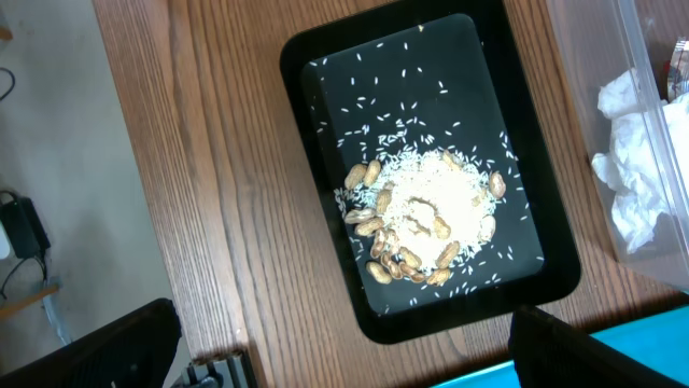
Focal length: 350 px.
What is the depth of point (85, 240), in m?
1.18
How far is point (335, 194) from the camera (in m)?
0.33
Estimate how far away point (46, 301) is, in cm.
119.3
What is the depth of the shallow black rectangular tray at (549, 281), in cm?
29.7
